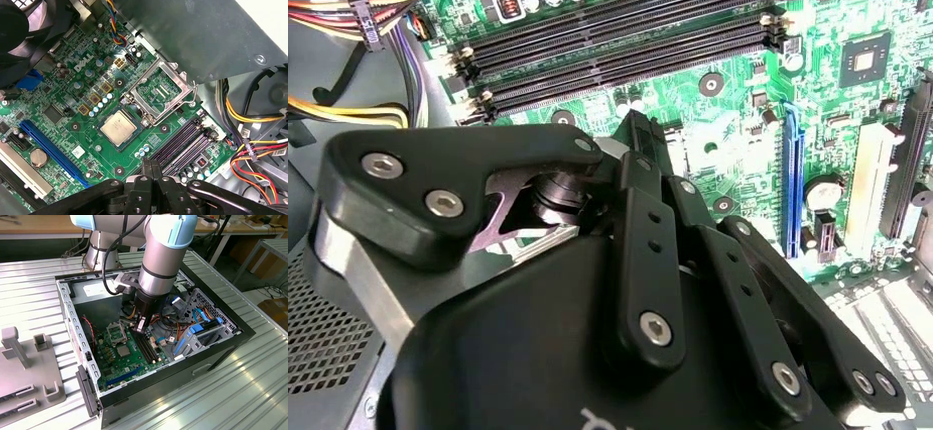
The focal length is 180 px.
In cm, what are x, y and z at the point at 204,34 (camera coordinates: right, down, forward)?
(3.4, -4.3, 9.9)

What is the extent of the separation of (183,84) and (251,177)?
135mm

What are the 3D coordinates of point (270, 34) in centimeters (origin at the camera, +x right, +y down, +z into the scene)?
(4.7, -2.8, 6.5)

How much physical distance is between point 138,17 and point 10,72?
0.12 meters

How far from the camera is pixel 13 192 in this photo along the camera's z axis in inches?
8.63

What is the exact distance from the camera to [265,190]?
197mm

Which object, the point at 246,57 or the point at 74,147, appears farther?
the point at 74,147

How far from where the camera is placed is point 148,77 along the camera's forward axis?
20.6cm

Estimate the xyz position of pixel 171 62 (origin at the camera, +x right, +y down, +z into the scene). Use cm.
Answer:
(3.1, -5.5, 19.9)

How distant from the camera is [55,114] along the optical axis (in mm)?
210

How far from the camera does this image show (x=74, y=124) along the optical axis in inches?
8.33

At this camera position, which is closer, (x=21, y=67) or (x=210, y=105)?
(x=21, y=67)

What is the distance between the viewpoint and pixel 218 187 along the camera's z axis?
10.1 centimetres

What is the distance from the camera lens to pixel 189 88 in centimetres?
17.8

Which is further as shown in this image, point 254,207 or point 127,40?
point 127,40

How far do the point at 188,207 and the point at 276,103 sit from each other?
0.679 feet

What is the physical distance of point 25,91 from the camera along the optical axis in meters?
0.21

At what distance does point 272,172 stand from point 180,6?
0.17 m

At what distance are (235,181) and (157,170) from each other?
151 mm

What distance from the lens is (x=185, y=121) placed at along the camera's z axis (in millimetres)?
209

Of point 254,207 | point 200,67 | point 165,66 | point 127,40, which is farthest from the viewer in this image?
point 127,40

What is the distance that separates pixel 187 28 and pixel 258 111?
6.52 inches

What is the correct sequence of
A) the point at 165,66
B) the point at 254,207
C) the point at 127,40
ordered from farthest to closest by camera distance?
the point at 127,40 > the point at 165,66 > the point at 254,207
